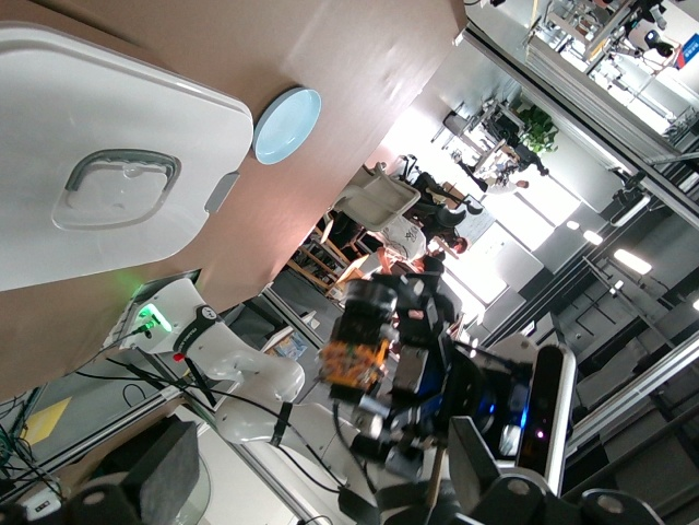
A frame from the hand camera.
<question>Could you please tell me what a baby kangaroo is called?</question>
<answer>A joey</answer>
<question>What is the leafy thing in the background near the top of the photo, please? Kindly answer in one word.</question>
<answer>Plant</answer>
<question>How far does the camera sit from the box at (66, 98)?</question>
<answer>The camera is 29.7 cm from the box at (66, 98).</answer>
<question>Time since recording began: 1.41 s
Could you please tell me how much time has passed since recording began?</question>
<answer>It has been 1.41 seconds since recording began.</answer>
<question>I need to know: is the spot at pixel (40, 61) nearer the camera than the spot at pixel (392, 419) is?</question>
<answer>yes</answer>
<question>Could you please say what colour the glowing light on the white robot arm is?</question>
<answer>Bright green</answer>
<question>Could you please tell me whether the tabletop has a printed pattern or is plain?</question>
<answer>The tabletop is plain, with no printed pattern.</answer>
